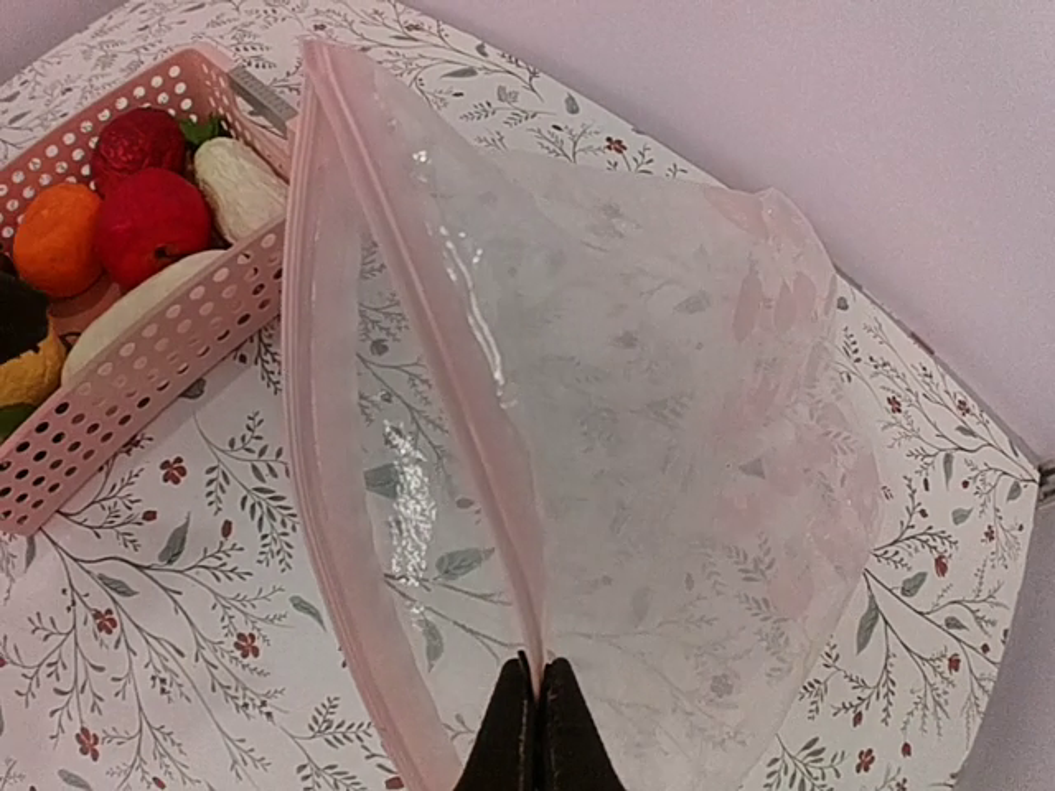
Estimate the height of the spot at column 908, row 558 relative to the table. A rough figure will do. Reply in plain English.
It's 0.00 m up.
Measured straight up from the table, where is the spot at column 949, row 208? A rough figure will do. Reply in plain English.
Its height is 0.10 m.
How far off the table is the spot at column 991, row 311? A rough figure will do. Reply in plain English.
Its height is 0.06 m.
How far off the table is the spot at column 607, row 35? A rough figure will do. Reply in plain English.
Its height is 0.06 m.
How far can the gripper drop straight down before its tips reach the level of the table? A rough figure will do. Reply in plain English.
The drop is 0.19 m.
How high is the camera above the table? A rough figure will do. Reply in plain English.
The camera is at 0.29 m.
